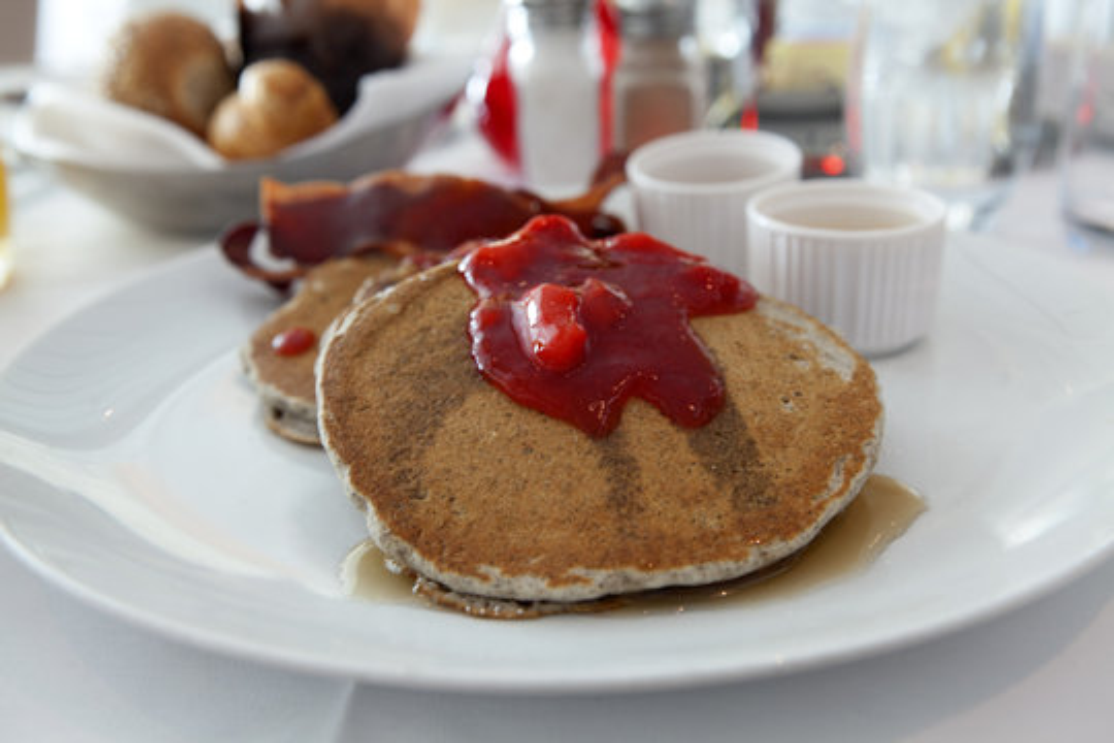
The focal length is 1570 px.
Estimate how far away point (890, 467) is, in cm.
39.7
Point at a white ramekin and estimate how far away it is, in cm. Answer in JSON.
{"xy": [850, 256], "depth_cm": 45.2}
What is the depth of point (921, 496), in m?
0.384
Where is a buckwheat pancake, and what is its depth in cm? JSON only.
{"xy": [574, 481], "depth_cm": 36.4}
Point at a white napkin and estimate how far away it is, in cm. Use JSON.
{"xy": [176, 147], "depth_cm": 57.3}
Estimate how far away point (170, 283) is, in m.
0.505
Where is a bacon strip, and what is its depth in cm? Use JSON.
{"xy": [395, 217], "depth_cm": 49.9}
